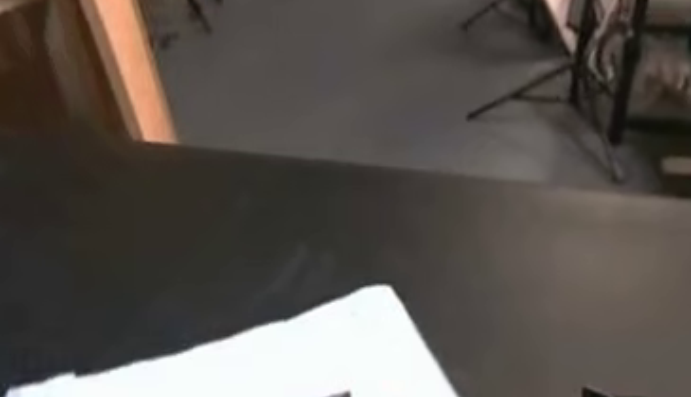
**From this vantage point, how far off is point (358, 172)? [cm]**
39.8 cm

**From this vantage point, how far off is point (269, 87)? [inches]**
103.7 in

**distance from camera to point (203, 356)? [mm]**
276 mm

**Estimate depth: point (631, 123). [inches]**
81.4 in

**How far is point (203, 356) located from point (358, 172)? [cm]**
16.4 cm

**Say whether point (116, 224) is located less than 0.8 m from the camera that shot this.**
Yes

